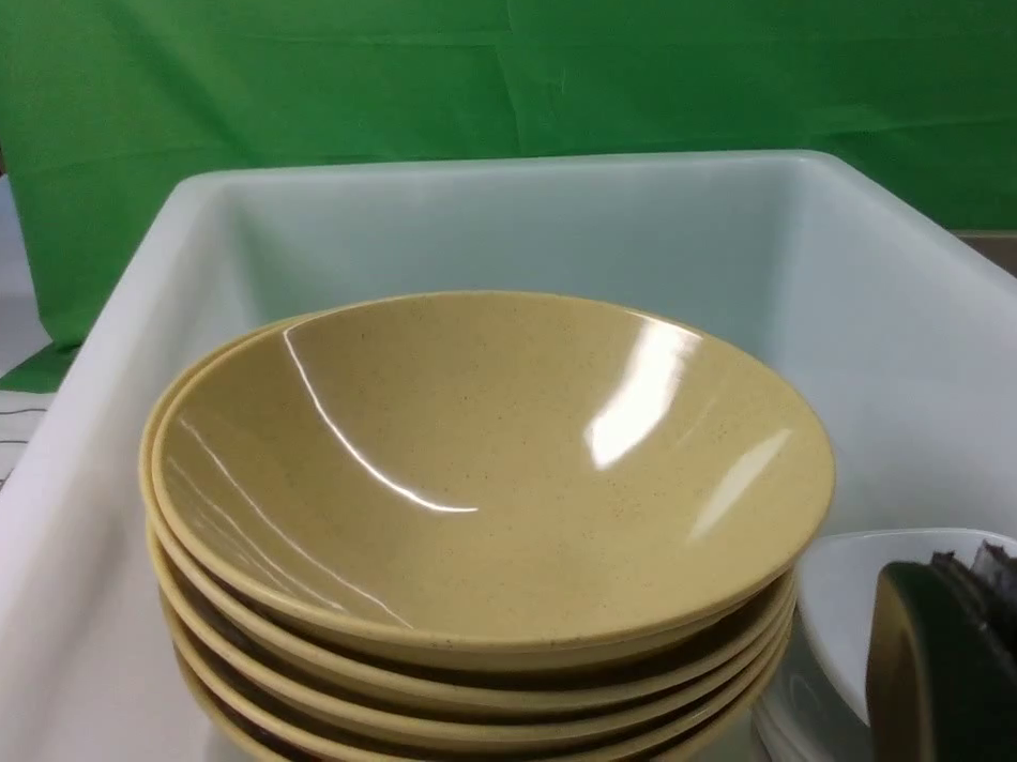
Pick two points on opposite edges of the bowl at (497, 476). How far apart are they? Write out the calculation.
True span ≈ 20.5 cm
Opposite edges: (152, 481), (832, 481)
Apparent span = 832 − 152 = 680 px
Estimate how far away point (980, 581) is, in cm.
10.9
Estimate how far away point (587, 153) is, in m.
0.61
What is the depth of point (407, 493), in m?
0.40
